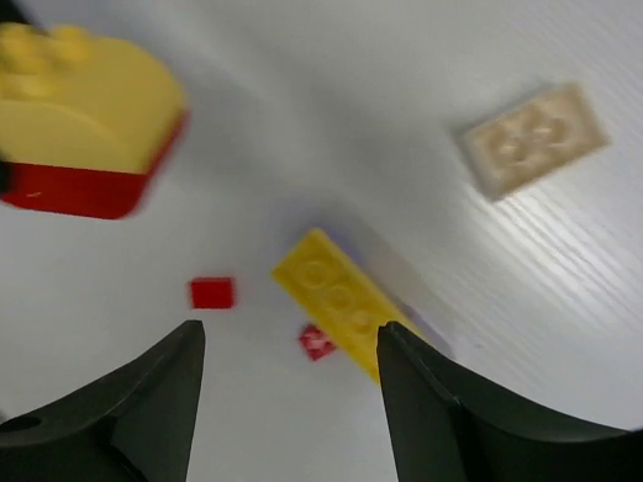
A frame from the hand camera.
If the cream brick @ (536, 139) were knocked straight sideways toward the closer of the photo's left and right edges, which edge would it head for, right or left?
Answer:
right
In a depth map from this camera where larger values mean farther, would the red brick @ (69, 187) have a larger value than the cream brick @ (536, 139)?
Answer:
no
Would turning the camera to the right make the cream brick @ (536, 139) drift toward the edge of the frame?
Answer:
no
